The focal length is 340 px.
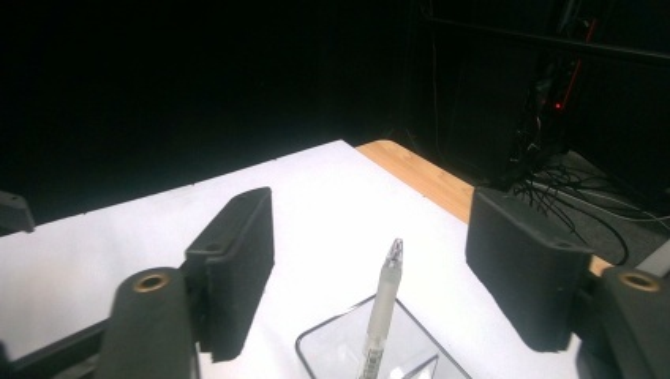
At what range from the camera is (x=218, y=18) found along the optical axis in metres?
0.82

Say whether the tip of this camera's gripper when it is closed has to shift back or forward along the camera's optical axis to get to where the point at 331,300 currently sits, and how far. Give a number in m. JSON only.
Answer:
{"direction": "forward", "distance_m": 0.204}

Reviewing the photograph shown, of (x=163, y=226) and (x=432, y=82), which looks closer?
(x=163, y=226)

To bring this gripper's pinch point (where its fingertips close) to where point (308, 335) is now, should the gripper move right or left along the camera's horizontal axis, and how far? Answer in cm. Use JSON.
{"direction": "left", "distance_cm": 2.2}

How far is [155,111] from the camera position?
0.81 m

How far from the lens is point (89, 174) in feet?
2.54

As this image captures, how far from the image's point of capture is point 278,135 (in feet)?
3.54

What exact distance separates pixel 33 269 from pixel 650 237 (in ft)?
6.58

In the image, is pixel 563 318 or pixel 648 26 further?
pixel 648 26

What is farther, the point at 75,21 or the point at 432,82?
the point at 432,82

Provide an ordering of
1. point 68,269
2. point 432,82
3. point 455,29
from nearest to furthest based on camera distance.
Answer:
point 68,269, point 455,29, point 432,82

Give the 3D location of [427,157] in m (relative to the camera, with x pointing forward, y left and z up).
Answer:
(1.654, -0.446, 0.155)

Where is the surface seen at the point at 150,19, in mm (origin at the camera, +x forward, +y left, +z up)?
(733, 395, 365)

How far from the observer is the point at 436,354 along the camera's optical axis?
17.1 cm

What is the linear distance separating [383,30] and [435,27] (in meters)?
0.21

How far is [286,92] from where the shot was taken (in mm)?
1041

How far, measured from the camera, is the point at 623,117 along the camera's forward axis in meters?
1.60

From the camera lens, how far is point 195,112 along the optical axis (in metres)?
0.87

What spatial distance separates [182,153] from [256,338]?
2.391 ft

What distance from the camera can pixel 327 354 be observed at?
0.17 meters

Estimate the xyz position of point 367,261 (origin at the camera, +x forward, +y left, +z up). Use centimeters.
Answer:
(35.8, -3.4, -7.5)

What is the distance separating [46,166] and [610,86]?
85.96 inches

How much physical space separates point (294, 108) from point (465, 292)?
2.857 ft

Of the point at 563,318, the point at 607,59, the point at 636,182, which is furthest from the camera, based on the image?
the point at 636,182

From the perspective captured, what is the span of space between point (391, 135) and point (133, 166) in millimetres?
979

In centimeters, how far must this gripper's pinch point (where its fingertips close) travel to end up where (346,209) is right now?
32.1

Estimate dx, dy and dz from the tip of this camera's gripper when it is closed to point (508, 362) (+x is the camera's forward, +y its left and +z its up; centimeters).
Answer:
(15.5, -12.7, -12.9)
